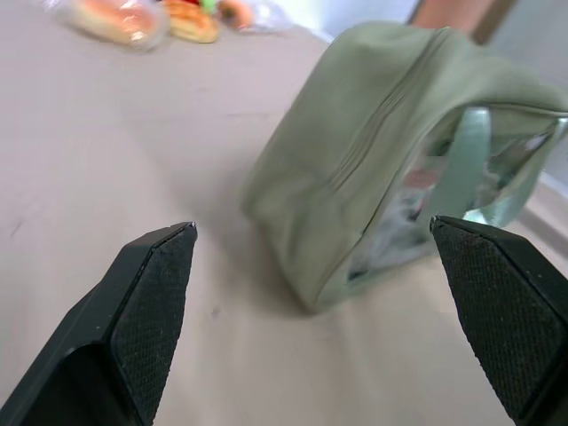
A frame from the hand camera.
- true distance the spot at (138, 39) to the spot at (124, 390) (millimetres): 445
- true distance the spot at (450, 59) to the spot at (506, 300) (millimetres): 129
- true distance the spot at (136, 383) to the spot at (268, 351) (millimetres): 130
- closest to lens, the spot at (268, 351) or the spot at (506, 300): spot at (506, 300)
